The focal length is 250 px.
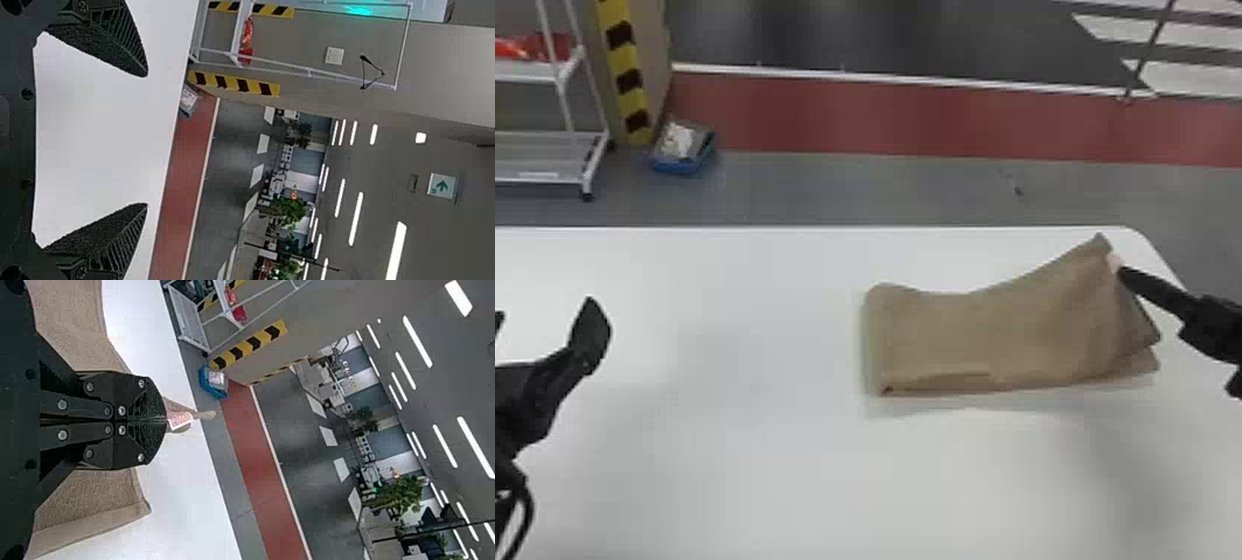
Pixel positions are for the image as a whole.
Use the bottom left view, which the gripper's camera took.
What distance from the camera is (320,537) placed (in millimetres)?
3250

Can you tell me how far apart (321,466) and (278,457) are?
206.6 cm

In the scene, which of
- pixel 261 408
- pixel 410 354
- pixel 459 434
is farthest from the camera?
pixel 410 354

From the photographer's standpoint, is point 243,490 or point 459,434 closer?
point 243,490

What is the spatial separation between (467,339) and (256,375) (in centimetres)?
301.6

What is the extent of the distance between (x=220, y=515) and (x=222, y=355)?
6.769 feet

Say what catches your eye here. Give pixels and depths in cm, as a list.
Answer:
- towel [93,504]: 24.0 cm

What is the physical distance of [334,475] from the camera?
552.0cm

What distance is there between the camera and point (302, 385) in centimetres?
649.6

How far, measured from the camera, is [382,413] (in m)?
12.475

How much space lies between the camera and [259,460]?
8.621ft

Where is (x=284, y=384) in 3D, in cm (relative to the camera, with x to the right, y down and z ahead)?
(63.4, -66.4, 488.0)

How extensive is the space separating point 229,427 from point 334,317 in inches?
52.75

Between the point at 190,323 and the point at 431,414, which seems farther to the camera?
the point at 431,414

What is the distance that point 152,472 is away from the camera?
0.340 meters

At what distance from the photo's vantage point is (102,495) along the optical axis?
9.93 inches

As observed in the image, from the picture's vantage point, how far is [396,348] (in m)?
7.131

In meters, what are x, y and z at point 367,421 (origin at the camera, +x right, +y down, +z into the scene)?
(5.811, 0.141, 12.674)
